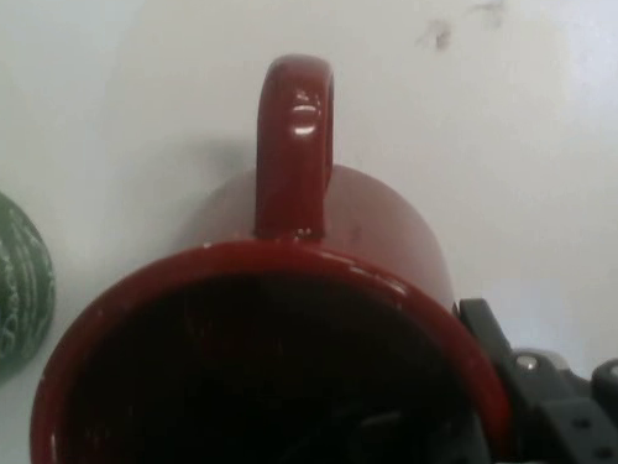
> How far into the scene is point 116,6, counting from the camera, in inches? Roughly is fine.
10 inches
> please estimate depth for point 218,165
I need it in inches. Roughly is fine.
11 inches
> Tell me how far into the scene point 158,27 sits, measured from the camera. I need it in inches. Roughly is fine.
10 inches
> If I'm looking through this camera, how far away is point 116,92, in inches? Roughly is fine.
11 inches
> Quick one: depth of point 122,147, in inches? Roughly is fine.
11 inches
